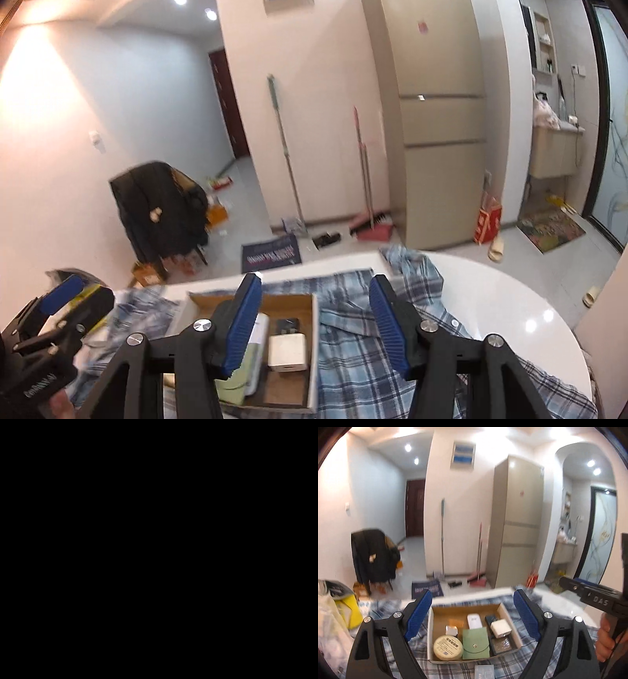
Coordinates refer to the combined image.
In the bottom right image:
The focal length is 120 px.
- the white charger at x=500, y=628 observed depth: 0.290 meters
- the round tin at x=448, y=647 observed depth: 0.218 meters
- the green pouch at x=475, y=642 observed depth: 0.258 meters
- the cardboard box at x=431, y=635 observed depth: 0.268 meters
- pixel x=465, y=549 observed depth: 1.744 meters
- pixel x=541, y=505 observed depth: 1.187 meters
